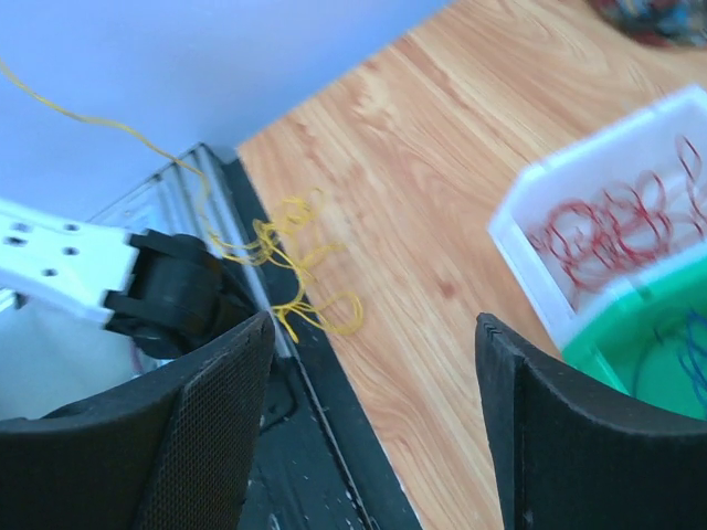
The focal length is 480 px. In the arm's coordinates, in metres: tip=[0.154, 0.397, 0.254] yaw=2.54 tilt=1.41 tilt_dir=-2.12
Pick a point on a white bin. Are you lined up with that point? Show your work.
White bin: at (641, 144)
Where the gripper would land, going straight down: (489, 449)
Error right in the image ≈ 0.145 m
Error up in the image ≈ 0.201 m
Image right, in the arm's axes = (cos(yaw), sin(yaw)) = (cos(2.54), sin(2.54)) = (-0.824, 0.566)
Image up, in the arm's axes = (-sin(yaw), cos(yaw)) = (-0.566, -0.824)
Move = error right × image right + error up × image up = 0.145 × (-0.824, 0.566) + 0.201 × (-0.566, -0.824) = (-0.233, -0.084) m
Goal = tip + move = (0.154, 0.397) + (-0.233, -0.084) = (-0.079, 0.313) m
Distance to move = √((-0.233)² + (-0.084)²) = 0.248 m
Lined up (within 0.02 m)? 0.248 ≥ 0.02, so no
